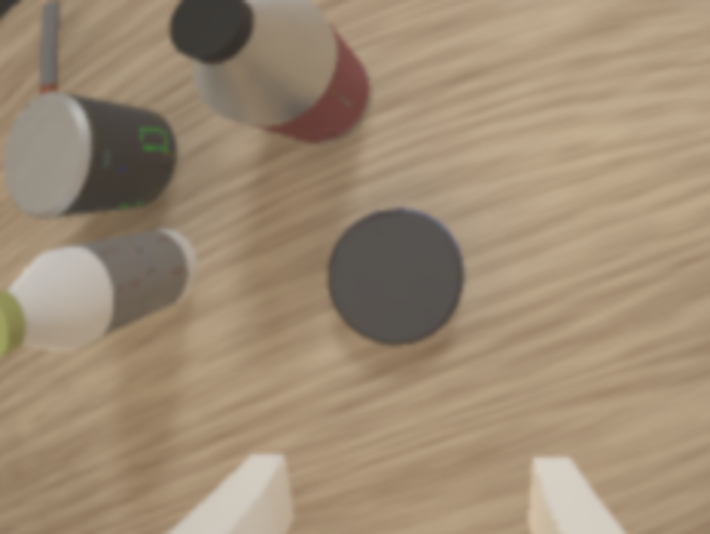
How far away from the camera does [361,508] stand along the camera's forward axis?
392 mm

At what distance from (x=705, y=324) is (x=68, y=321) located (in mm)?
400

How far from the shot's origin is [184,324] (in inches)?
15.73

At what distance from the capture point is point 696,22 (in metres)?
0.300

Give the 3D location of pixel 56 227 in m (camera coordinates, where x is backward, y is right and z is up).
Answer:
(-0.413, -0.251, 0.043)

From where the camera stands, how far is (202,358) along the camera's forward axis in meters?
0.400

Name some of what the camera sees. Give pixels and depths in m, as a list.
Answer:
- can (394,276): 0.328 m
- bottle (272,62): 0.215 m
- marker (50,38): 0.381 m

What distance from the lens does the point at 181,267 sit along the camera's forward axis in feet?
1.203

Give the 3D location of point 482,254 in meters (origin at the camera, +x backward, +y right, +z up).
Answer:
(-0.350, 0.083, 0.009)

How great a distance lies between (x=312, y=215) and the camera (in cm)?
36.9

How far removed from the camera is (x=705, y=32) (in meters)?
0.299

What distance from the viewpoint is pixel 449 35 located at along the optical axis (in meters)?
0.337
